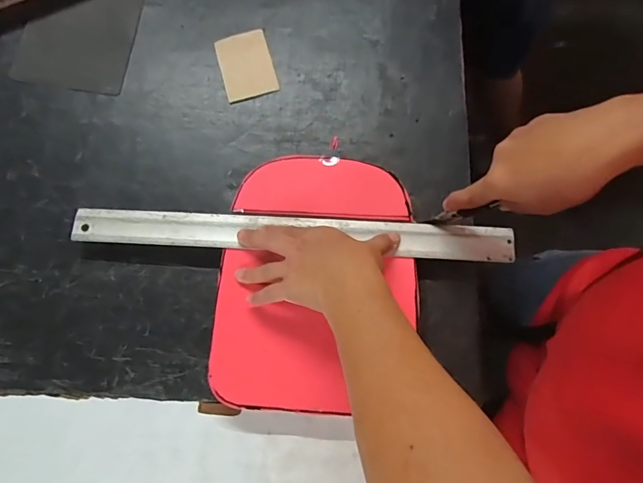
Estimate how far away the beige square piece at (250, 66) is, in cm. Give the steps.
Edges: (238, 34), (254, 97)
True size ≈ 8.7 cm
Size in the image = √((254 − 238)² + (97 − 34)²) = 65 px
Focal length ≈ 410 px
Depth = focal length × true size ÷ size in the image = 410 × 8.7 ÷ 65 = 54.9 cm
